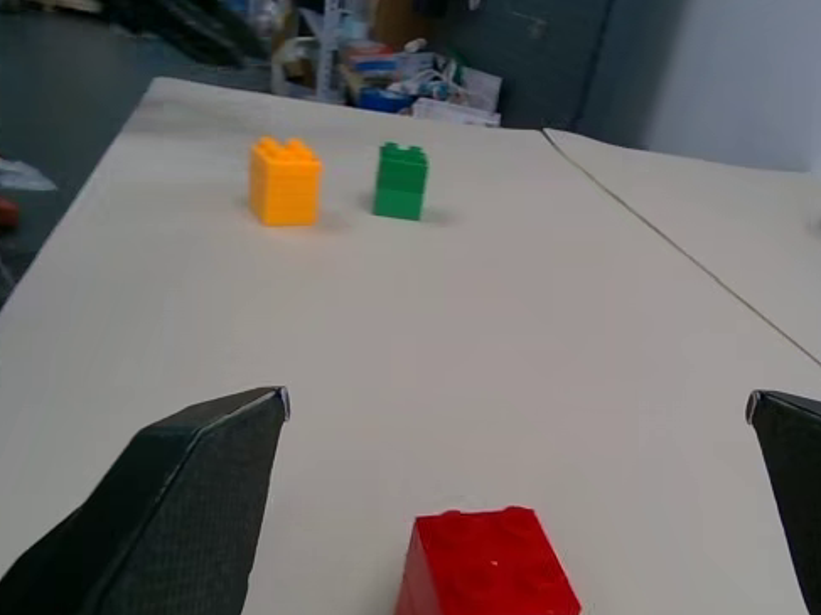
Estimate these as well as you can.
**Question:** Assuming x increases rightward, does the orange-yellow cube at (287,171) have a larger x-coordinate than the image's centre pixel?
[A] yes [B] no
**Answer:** [B] no

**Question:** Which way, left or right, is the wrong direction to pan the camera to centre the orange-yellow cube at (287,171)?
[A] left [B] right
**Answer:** [B] right

